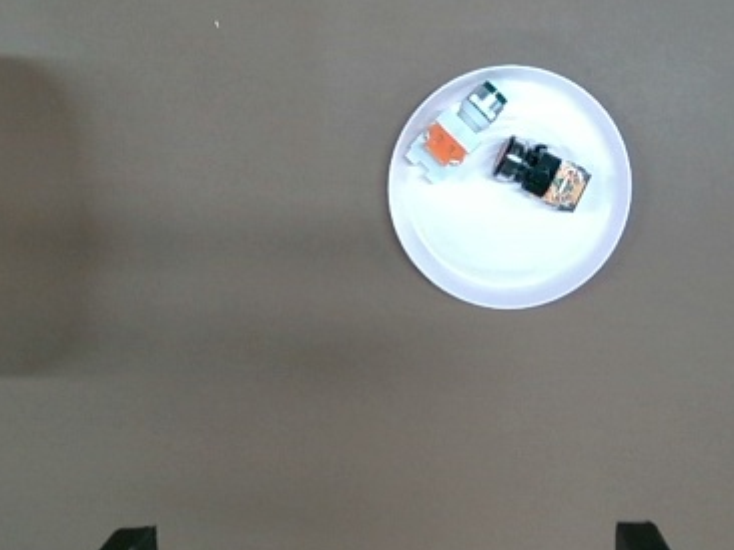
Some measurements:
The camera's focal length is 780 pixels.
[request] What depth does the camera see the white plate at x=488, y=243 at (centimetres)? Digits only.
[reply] 61.1
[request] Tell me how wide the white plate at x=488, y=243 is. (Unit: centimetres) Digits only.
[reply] 18.4
